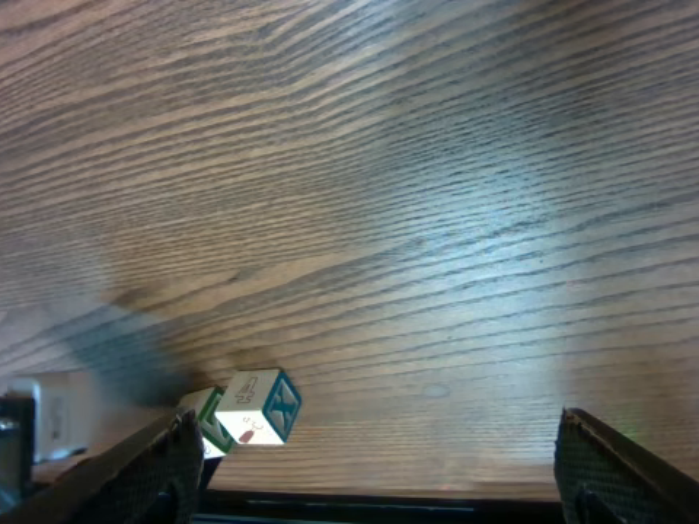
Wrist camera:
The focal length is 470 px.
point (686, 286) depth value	170mm.
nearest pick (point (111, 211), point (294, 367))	Point (111, 211).
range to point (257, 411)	245mm.
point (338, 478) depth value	329mm.
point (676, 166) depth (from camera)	146mm.
